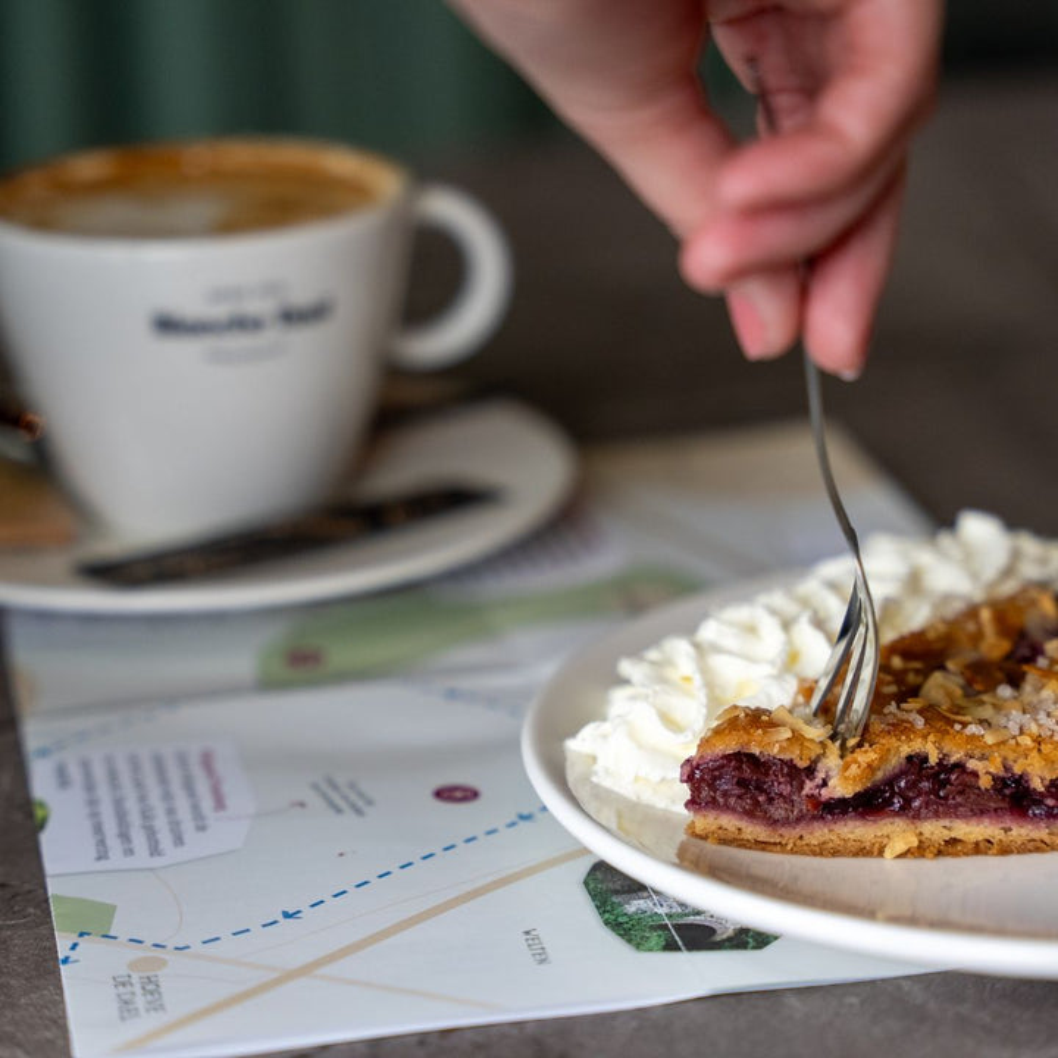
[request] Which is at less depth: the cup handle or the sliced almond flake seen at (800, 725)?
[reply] The sliced almond flake.
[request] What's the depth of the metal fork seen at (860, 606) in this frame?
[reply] ~448 mm.
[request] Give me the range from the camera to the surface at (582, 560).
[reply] ~602 mm.
